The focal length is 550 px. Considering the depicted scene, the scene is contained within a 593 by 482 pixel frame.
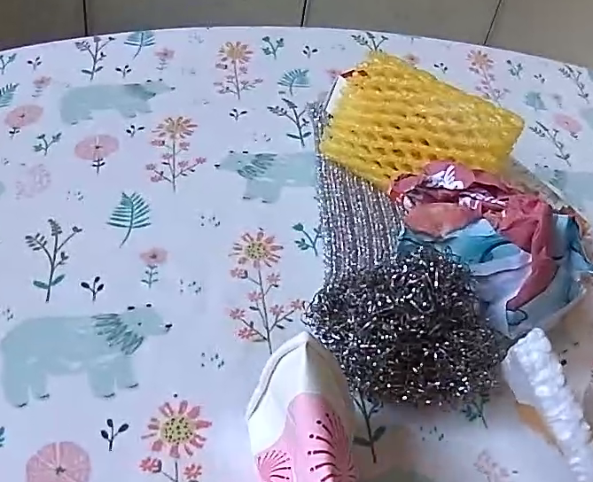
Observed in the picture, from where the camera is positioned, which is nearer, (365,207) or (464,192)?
(464,192)

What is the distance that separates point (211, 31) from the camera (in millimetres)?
341

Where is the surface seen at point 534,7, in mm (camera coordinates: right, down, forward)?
(486, -532, 1027)

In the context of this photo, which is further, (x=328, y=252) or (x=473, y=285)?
(x=328, y=252)

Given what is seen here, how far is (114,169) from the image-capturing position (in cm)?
25.6

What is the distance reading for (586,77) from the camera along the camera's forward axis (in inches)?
15.84

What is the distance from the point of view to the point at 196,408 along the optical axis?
0.578 feet

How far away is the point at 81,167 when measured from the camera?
255 millimetres

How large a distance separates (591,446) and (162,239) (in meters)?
0.181

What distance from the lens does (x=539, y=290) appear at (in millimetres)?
166

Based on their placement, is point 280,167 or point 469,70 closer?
point 280,167

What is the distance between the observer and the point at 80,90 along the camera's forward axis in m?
0.301

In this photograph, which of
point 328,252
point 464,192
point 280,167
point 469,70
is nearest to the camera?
point 464,192

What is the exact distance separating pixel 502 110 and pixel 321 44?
0.171m

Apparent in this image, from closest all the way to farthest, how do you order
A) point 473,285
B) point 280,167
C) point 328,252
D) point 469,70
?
point 473,285 < point 328,252 < point 280,167 < point 469,70

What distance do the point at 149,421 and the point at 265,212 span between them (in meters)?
0.110

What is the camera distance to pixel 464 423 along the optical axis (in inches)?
7.22

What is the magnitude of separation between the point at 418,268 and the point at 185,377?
0.288 feet

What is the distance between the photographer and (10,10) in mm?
827

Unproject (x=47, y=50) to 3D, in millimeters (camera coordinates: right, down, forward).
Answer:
(-159, -132, 316)

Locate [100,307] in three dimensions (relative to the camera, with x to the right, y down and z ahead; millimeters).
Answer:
(-75, 23, 200)

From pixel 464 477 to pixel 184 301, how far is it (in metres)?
0.122
